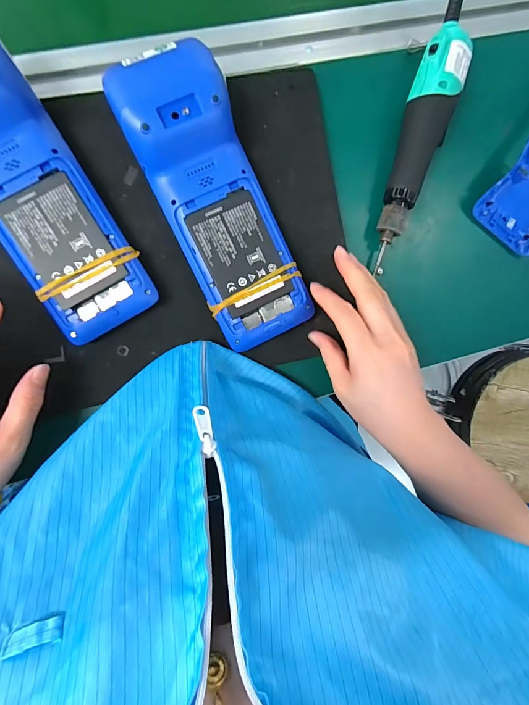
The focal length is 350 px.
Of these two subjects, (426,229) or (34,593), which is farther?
(426,229)

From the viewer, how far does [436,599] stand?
202 millimetres

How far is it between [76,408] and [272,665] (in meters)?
0.227

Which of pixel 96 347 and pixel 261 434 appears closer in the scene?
pixel 261 434

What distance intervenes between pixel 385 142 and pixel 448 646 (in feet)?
1.256

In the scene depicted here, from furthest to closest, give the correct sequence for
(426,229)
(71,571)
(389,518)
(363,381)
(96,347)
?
(426,229) > (96,347) > (363,381) > (389,518) > (71,571)

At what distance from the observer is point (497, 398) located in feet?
2.069

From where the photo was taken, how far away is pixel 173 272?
0.987 feet

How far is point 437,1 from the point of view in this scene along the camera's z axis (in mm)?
324

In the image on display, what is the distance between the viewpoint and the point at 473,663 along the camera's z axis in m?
0.180

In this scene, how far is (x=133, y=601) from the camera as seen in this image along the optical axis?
16.5 cm

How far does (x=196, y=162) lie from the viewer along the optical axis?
273 millimetres

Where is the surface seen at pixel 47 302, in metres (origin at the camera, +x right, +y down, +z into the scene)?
(-0.171, -0.039, 0.275)

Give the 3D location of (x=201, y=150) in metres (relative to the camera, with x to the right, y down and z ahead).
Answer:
(-0.048, -0.155, 0.269)

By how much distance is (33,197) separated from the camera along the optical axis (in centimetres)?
26.4

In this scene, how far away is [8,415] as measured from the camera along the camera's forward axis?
0.808 feet

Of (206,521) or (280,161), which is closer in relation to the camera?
(206,521)

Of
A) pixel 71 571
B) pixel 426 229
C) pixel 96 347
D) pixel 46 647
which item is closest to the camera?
pixel 46 647

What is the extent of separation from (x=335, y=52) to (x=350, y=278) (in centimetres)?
22.2

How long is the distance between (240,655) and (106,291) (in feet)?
0.828

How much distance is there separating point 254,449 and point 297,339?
0.128m

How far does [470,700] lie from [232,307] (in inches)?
10.62

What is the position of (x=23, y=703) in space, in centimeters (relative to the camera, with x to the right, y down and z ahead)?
(-10.5, 15.4, 15.3)
